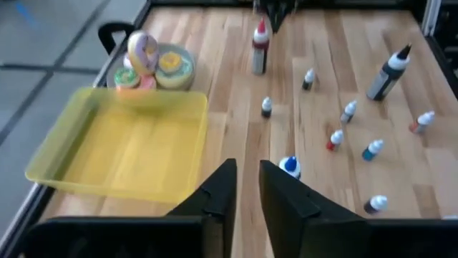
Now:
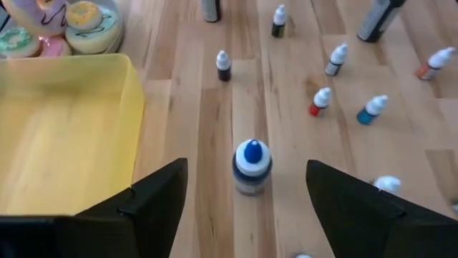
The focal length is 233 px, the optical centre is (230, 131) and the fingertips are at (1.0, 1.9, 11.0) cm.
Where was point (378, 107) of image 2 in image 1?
[376, 147]
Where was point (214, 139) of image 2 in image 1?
[256, 158]
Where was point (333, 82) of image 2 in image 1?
[346, 128]
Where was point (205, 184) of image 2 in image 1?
[248, 189]
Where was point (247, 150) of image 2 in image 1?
[287, 163]
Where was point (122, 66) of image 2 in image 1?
[199, 101]
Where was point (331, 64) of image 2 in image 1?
[345, 114]
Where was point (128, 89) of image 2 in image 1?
[204, 117]
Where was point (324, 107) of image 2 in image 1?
[337, 144]
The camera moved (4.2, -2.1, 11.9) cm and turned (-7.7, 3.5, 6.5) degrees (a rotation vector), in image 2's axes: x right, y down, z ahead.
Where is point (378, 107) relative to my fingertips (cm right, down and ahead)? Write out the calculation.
In image 1: (376, 147)
Lens distortion: small
With the camera's turn undone = (376, 147) rotated by (7.7, -3.5, -6.5) degrees = (357, 100)
Shift in x = 357 - 378 = -21 px
Pixels from centre = 357 - 230 = 127 px
Depth = (focal length * move right - pixels from centre * move ahead) / shift = (233 * 4.2 - 127 * 11.9) / (-21) = (978.6 - 1511.3) / (-21) = -532.7 / (-21) = 25.4 cm
Right of the camera ≈ 16.4 cm
Down from the camera ≈ -2.6 cm
Offset = (right, down, depth) - fingertips = (16.4, -2.6, 25.4) - (1.0, 1.9, 11.0) = (15.4, -4.5, 14.4) cm
Between the fingers? no
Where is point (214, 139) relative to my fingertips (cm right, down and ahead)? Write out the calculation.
In image 1: (256, 158)
Lens distortion: small
With the camera's turn undone = (256, 158) rotated by (7.7, -3.5, -6.5) degrees = (243, 124)
Shift in x = 243 - 214 = 29 px
Pixels from centre = 243 - 230 = 13 px
Depth = (focal length * move right - pixels from centre * move ahead) / shift = (233 * 4.2 - 13 * 11.9) / 29 = (978.6 - 154.7) / 29 = 823.9 / 29 = 28.4 cm
Right of the camera = (x - centre x) * depth / focal length = (214 - 230) * 28.4 / 233 = -2.0 cm
Down from the camera = (y - centre y) * depth / focal length = (139 - 131) * 28.4 / 233 = 1.0 cm
Offset = (right, down, depth) - fingertips = (-2.0, 1.0, 28.4) - (1.0, 1.9, 11.0) = (-3.0, -0.9, 17.4) cm
Between the fingers? no
